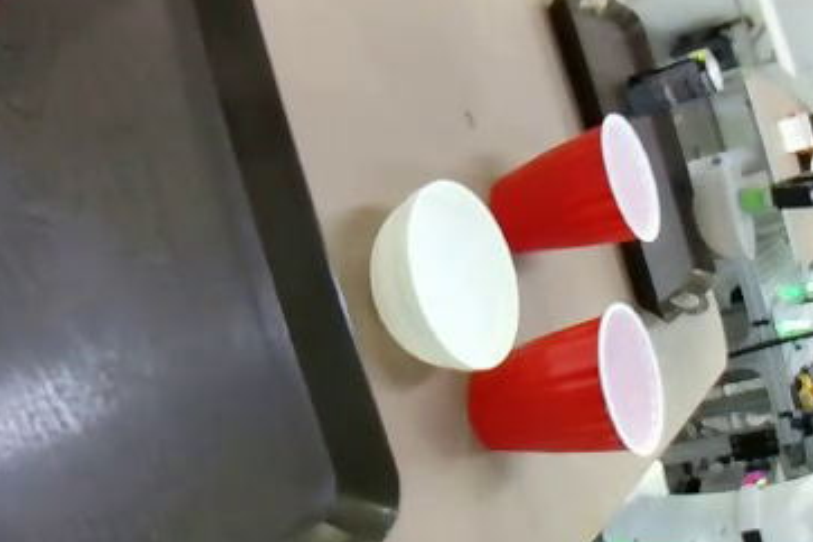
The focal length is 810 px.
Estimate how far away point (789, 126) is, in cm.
252.1
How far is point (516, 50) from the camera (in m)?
0.716
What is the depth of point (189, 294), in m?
0.345
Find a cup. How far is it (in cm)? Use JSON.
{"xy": [583, 388], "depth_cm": 47.8}
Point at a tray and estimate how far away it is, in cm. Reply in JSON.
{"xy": [75, 404], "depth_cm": 28.4}
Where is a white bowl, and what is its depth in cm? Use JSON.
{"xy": [442, 274], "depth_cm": 46.6}
